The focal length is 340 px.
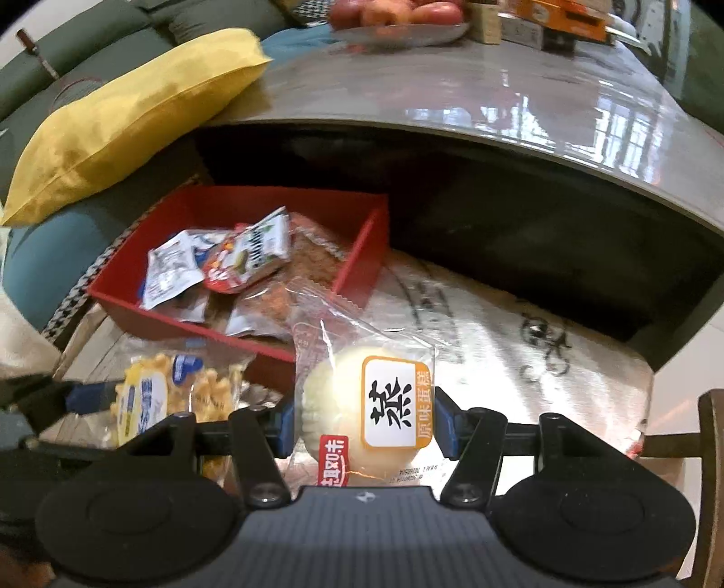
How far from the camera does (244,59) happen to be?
240 millimetres

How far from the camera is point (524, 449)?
83 millimetres

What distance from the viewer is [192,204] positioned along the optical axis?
38.9 cm

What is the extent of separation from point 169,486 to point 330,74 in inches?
17.12

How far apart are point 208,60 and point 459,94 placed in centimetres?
24.5

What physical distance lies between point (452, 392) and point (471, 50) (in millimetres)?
472

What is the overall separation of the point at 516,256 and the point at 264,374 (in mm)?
225

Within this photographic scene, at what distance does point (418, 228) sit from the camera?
12.14 inches

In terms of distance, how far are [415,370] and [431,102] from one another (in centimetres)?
22.4

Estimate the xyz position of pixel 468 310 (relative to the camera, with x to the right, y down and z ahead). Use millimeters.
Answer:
(93, -4, 298)

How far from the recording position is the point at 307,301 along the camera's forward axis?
0.429 feet

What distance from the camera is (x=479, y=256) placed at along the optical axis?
0.956 feet

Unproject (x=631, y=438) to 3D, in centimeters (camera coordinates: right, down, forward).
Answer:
(21.5, 10.0, 19.7)

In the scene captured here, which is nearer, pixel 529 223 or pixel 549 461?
pixel 549 461

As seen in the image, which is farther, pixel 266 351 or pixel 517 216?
pixel 517 216

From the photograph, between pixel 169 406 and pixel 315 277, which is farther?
pixel 315 277

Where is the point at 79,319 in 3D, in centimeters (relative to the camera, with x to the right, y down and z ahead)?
(-37.0, 0.6, 32.2)

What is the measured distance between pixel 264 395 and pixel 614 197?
300mm

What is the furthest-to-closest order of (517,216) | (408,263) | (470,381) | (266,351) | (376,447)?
(408,263)
(470,381)
(517,216)
(266,351)
(376,447)

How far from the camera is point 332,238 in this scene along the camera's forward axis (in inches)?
13.00

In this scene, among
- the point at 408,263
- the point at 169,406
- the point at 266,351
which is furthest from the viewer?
the point at 408,263

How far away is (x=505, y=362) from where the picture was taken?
259mm

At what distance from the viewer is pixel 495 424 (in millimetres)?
86
